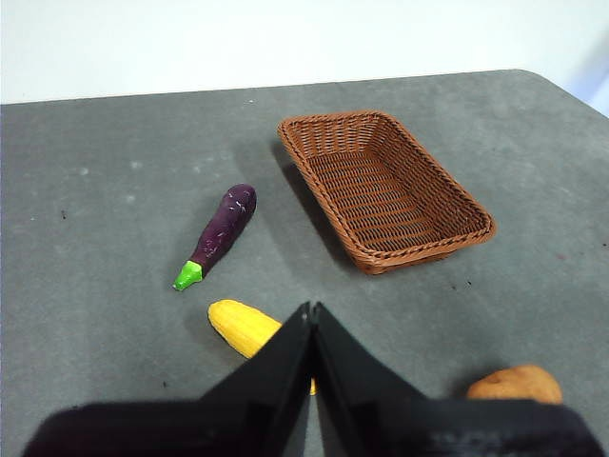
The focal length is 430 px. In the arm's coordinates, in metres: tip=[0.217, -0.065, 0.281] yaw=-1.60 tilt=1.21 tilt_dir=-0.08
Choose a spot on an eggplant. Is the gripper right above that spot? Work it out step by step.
Eggplant: pixel (217, 234)
Where the gripper would land: below the image
Offset right in the image: about -0.076 m
Offset up in the image: about 0.278 m
Image right, in the arm's axes = (cos(yaw), sin(yaw)) = (cos(-1.60), sin(-1.60)) = (-0.029, -1.000)
Image up, in the arm's axes = (-sin(yaw), cos(yaw)) = (1.000, -0.029)
Move = offset right * image right + offset up * image up = -0.076 * (-0.029, -1.000) + 0.278 * (1.000, -0.029) = (0.280, 0.068) m
Target = tip + move = (0.217, -0.065) + (0.280, 0.068) = (0.497, 0.003) m
Length of the move = sqrt(0.280^2 + 0.068^2) = 0.288 m
Lined up (within 0.02 m)? 0.288 >= 0.02, so no
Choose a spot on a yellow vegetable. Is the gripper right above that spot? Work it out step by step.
Yellow vegetable: pixel (247, 327)
Where the gripper would land: below the image
Offset right in the image: about -0.030 m
Offset up in the image: about 0.158 m
Image right, in the arm's axes = (cos(yaw), sin(yaw)) = (cos(-1.60), sin(-1.60)) = (-0.029, -1.000)
Image up, in the arm's axes = (-sin(yaw), cos(yaw)) = (1.000, -0.029)
Move = offset right * image right + offset up * image up = -0.030 * (-0.029, -1.000) + 0.158 * (1.000, -0.029) = (0.159, 0.025) m
Target = tip + move = (0.217, -0.065) + (0.159, 0.025) = (0.376, -0.040) m
Length of the move = sqrt(0.159^2 + 0.025^2) = 0.161 m
Lined up (within 0.02 m)? 0.161 >= 0.02, so no
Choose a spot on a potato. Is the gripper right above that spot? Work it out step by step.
Potato: pixel (516, 385)
Where the gripper would land: below the image
Offset right in the image: about 0.220 m
Offset up in the image: about 0.121 m
Image right, in the arm's axes = (cos(yaw), sin(yaw)) = (cos(-1.60), sin(-1.60)) = (-0.029, -1.000)
Image up, in the arm's axes = (-sin(yaw), cos(yaw)) = (1.000, -0.029)
Move = offset right * image right + offset up * image up = 0.220 * (-0.029, -1.000) + 0.121 * (1.000, -0.029) = (0.115, -0.224) m
Target = tip + move = (0.217, -0.065) + (0.115, -0.224) = (0.332, -0.289) m
Length of the move = sqrt(0.115^2 + (-0.224)^2) = 0.252 m
Lined up (within 0.02 m)? 0.252 >= 0.02, so no
